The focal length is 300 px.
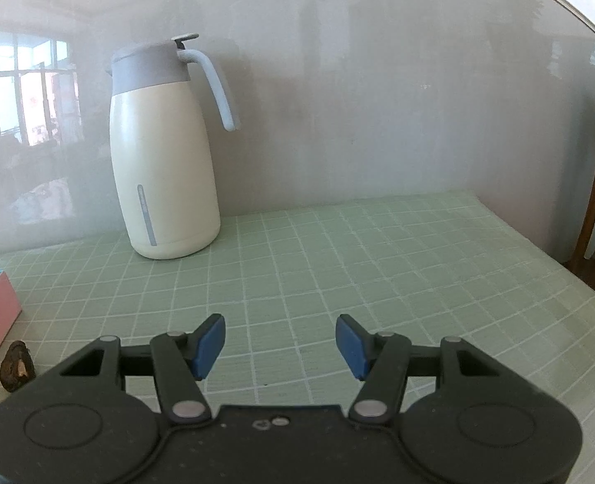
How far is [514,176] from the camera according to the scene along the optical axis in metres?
0.55

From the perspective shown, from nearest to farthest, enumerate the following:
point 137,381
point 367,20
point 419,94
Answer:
point 137,381, point 367,20, point 419,94

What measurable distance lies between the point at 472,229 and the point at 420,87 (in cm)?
24.5

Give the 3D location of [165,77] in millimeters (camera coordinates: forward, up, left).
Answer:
(284, 182, 142)

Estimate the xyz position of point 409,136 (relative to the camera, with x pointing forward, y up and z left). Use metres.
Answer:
(0.478, 0.178, -0.189)

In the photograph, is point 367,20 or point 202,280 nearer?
point 202,280

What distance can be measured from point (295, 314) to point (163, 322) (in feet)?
0.41

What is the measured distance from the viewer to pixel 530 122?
19.82 inches

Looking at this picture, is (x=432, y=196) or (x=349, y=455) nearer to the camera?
(x=349, y=455)

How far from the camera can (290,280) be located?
32.0cm

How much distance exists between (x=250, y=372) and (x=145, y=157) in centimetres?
24.9

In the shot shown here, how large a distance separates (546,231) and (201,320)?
874 mm

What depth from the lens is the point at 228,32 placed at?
0.36m

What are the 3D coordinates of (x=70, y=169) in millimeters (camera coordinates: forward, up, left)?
(396, 120, 368)

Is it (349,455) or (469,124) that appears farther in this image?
(469,124)

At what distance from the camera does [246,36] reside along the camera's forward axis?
14.50 inches

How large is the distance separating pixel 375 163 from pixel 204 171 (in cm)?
28.0

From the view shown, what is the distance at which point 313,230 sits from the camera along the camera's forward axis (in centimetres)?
41.6

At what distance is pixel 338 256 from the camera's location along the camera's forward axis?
0.36 metres

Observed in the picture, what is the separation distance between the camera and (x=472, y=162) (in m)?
0.52

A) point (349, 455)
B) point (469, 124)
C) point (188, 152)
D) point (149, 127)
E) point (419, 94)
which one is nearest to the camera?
point (349, 455)

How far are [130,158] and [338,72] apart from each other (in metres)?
0.32

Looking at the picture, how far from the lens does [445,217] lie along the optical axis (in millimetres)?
444
